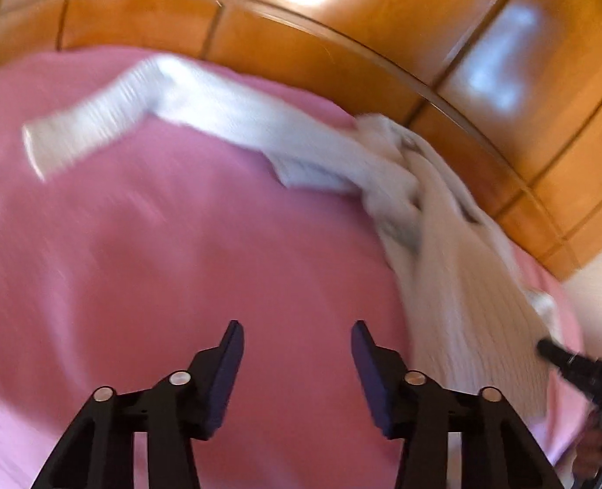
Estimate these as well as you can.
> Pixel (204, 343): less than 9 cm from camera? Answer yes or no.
no
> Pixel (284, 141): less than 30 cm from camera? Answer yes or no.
yes
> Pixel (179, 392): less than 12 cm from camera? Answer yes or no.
yes
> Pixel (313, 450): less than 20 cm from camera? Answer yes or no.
yes
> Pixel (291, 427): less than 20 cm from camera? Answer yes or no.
yes
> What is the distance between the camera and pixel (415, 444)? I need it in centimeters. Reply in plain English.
Roughly 4.7 cm.
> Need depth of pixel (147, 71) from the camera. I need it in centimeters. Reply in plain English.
Somewhere near 21.5 cm.
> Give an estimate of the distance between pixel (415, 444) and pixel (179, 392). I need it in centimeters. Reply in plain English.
It's about 6.8 cm.
